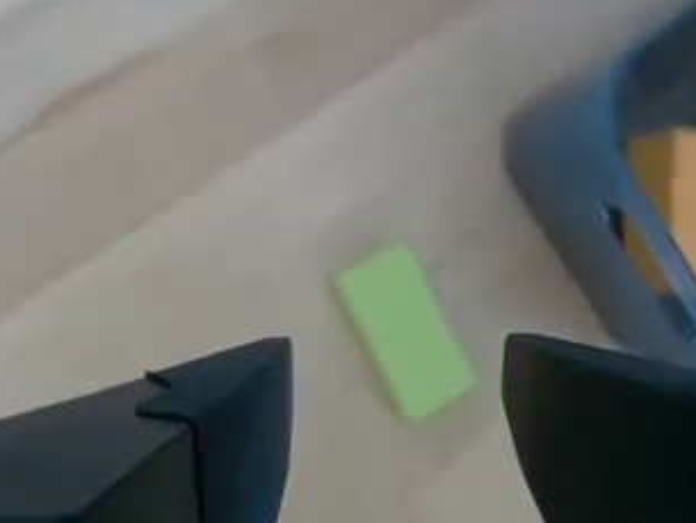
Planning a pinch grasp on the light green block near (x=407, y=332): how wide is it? 3.2 centimeters
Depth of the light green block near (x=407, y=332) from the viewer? 26.7 centimeters
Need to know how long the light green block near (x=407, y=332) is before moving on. 6.2 centimeters
